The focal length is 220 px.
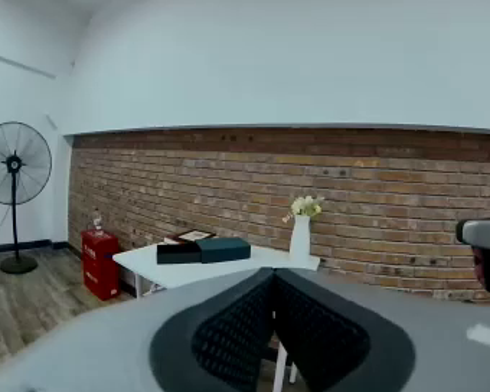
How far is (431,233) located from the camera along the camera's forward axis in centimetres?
83.6

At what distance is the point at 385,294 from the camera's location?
0.07m

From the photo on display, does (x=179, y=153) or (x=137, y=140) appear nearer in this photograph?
(x=179, y=153)

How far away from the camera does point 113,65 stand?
171.6 centimetres

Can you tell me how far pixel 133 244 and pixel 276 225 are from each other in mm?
1303

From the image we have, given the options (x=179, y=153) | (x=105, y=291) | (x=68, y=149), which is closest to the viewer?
(x=179, y=153)

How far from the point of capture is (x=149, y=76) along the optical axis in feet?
4.78

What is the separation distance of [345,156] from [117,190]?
6.220 ft

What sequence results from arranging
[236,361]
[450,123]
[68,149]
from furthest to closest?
[68,149], [450,123], [236,361]

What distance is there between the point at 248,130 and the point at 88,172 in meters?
1.99

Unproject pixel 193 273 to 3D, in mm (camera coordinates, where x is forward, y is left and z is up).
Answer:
(876, 209, -315)

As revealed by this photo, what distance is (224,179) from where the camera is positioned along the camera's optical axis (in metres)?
1.34

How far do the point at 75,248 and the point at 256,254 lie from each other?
257.6 centimetres

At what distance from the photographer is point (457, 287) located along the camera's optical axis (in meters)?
0.77

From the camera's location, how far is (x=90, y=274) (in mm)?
1736

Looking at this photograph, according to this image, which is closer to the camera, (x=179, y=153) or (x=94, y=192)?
(x=179, y=153)

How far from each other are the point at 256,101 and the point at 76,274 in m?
2.42

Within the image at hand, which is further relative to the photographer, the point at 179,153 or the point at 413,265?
the point at 179,153

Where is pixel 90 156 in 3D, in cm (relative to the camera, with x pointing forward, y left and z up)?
(215.7, 172.8, 39.0)

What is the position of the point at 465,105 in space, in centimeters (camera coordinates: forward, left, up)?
(61.5, -94.4, 35.9)

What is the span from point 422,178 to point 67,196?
140.19 inches

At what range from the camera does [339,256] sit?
1.05m

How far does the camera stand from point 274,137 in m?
1.18
